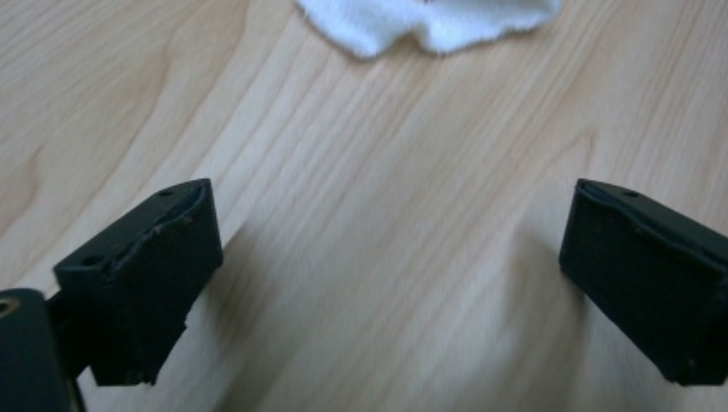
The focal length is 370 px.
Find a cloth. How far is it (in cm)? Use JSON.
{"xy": [363, 24], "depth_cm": 13.0}
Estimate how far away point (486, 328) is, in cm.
9.0
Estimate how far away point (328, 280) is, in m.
0.095
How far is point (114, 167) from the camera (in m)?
0.107
